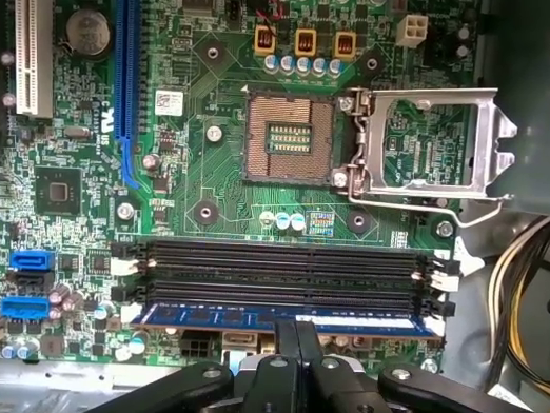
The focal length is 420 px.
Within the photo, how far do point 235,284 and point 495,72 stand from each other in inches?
6.33

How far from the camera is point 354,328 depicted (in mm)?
188

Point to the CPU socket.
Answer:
(291,136)

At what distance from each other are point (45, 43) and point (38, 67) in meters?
0.01

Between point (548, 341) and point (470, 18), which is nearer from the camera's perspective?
point (470, 18)

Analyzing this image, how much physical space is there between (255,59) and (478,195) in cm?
11.8

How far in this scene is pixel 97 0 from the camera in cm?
18.9

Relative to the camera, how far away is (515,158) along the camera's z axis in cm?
17.9

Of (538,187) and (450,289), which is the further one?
(450,289)

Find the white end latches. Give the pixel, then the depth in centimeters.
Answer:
[440,275], 19.6 centimeters

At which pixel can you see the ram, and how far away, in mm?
(202, 317), 188 mm

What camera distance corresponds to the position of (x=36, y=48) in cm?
17.9

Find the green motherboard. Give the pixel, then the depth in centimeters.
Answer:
(202, 189), 20.3 centimeters

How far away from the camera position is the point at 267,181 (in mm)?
202

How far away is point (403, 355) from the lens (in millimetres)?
215

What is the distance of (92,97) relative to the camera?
196 millimetres

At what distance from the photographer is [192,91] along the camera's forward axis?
198mm

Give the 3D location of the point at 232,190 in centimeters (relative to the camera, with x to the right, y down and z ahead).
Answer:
(-2.1, -0.8, 20.3)

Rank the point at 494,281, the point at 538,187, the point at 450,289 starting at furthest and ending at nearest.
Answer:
the point at 494,281 > the point at 450,289 > the point at 538,187

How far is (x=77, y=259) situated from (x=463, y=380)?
0.707ft

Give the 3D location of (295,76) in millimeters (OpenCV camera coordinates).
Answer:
(10, -61, 199)
